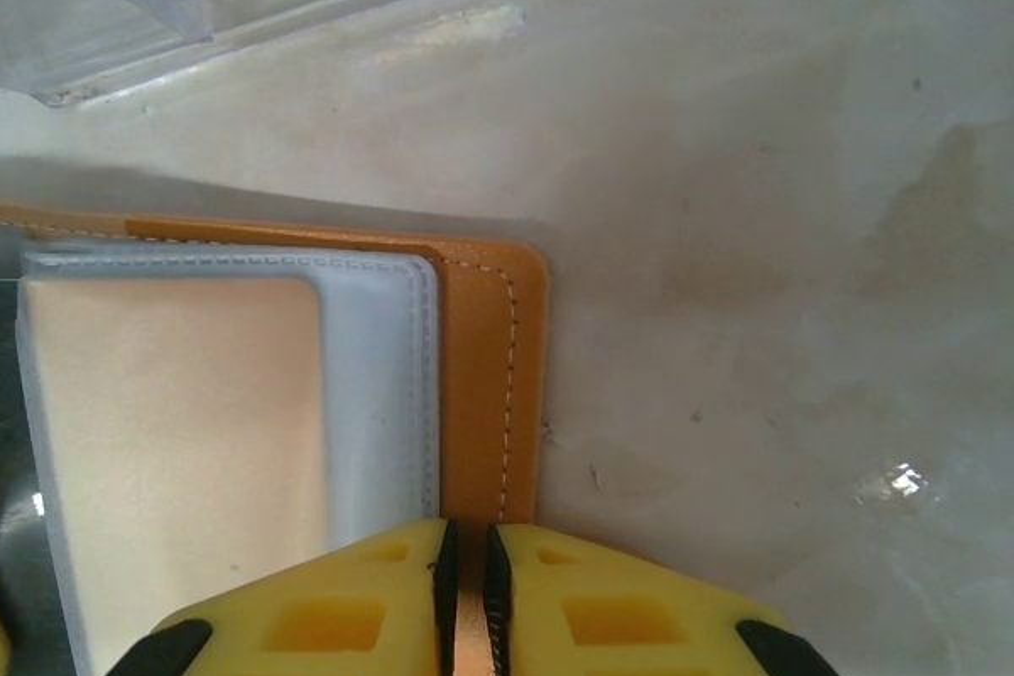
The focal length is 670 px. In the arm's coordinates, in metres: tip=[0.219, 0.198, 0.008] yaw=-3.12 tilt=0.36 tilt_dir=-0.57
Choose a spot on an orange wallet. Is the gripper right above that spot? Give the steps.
Orange wallet: pixel (482, 377)
Where the gripper would land: (477, 550)
Offset right in the picture ≈ 0.002 m
Offset up in the picture ≈ 0.027 m
Picture right, in the arm's axes = (cos(yaw), sin(yaw)) = (cos(-3.12), sin(-3.12)) = (-1.000, -0.022)
Picture up, in the arm's axes = (-sin(yaw), cos(yaw)) = (0.022, -1.000)
Move = offset right * picture right + offset up * picture up = 0.002 * (-1.000, -0.022) + 0.027 * (0.022, -1.000) = (-0.001, -0.027) m
Goal = tip + move = (0.219, 0.198) + (-0.001, -0.027) = (0.218, 0.171) m
Length of the move = sqrt((-0.001)^2 + (-0.027)^2) = 0.027 m
Lined up (within 0.02 m)? 0.027 >= 0.02, so no
